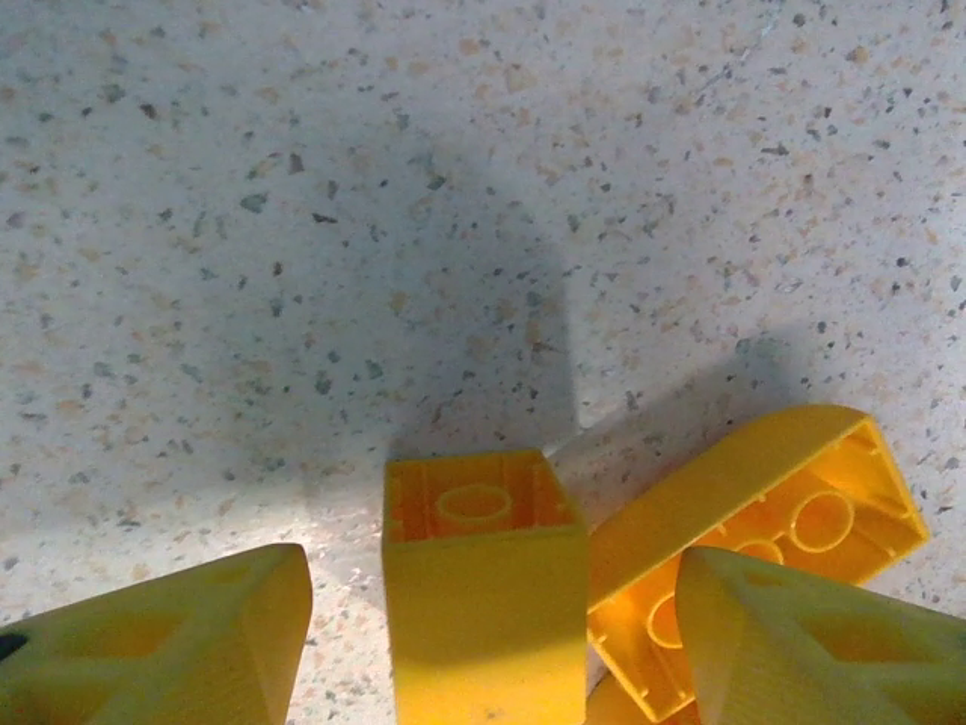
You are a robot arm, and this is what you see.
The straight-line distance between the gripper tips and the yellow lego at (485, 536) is 0.9 cm.
